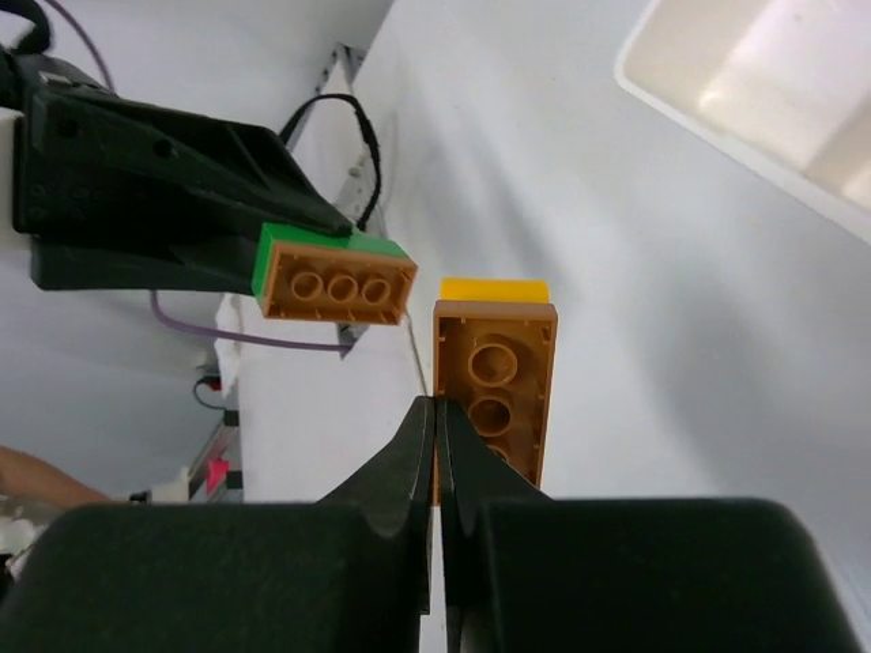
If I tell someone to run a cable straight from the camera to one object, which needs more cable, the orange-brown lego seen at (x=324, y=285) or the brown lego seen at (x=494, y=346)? the orange-brown lego
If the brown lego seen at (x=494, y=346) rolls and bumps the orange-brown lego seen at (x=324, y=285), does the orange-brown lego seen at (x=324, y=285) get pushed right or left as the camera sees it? left
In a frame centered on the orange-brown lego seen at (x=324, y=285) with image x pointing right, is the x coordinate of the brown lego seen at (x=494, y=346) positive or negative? positive
